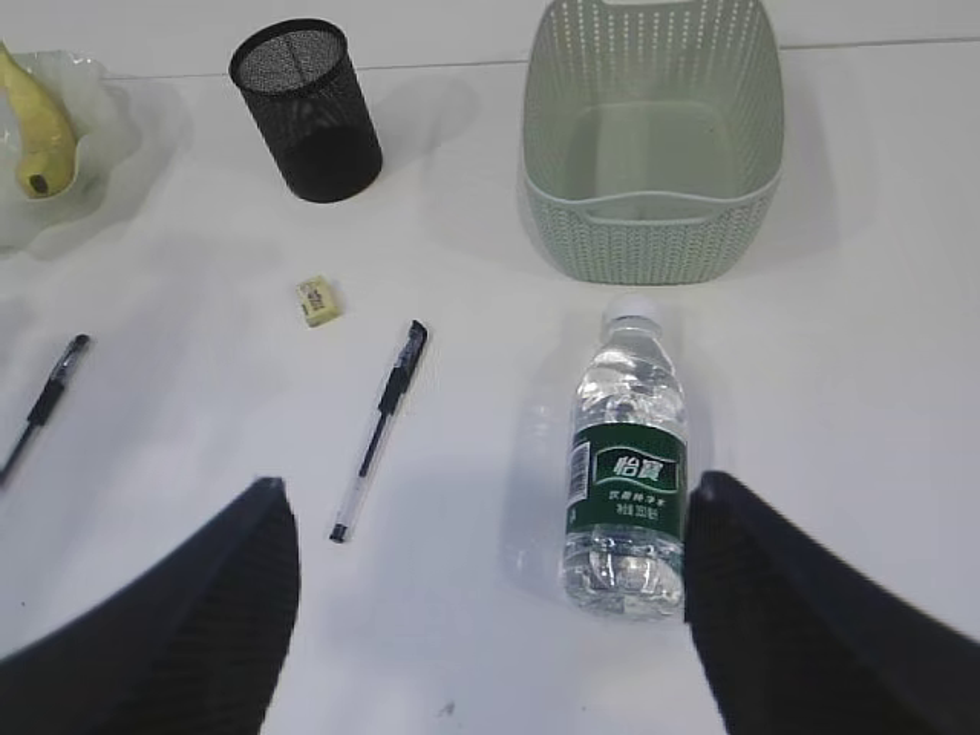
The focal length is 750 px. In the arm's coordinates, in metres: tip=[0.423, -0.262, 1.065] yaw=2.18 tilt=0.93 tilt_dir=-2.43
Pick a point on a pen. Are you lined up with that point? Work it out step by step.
Pen: at (406, 363)
Spot straight below the gripper: (562, 667)
Offset right in the image ≈ -0.087 m
Offset up in the image ≈ 0.181 m
Image right, in the arm's axes = (cos(yaw), sin(yaw)) = (cos(2.18), sin(2.18)) = (-0.572, 0.820)
Image up, in the arm's axes = (-sin(yaw), cos(yaw)) = (-0.820, -0.572)
Move = offset right · image right + offset up · image up = -0.087 · (-0.572, 0.820) + 0.181 · (-0.820, -0.572) = (-0.099, -0.175) m
Goal = tip + move = (0.423, -0.262) + (-0.099, -0.175) = (0.324, -0.437) m
Distance to move = √((-0.099)² + (-0.175)²) = 0.201 m
Lined up (within 0.02 m)? 0.201 ≥ 0.02, so no
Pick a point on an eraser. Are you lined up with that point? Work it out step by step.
Eraser: at (317, 302)
Spot straight below the gripper: (562, 667)
Offset right in the image ≈ -0.151 m
Offset up in the image ≈ 0.233 m
Image right, in the arm's axes = (cos(yaw), sin(yaw)) = (cos(2.18), sin(2.18)) = (-0.572, 0.820)
Image up, in the arm's axes = (-sin(yaw), cos(yaw)) = (-0.820, -0.572)
Move = offset right · image right + offset up · image up = -0.151 · (-0.572, 0.820) + 0.233 · (-0.820, -0.572) = (-0.105, -0.257) m
Goal = tip + move = (0.423, -0.262) + (-0.105, -0.257) = (0.318, -0.519) m
Distance to move = √((-0.105)² + (-0.257)²) = 0.278 m
Lined up (within 0.02 m)? 0.278 ≥ 0.02, so no
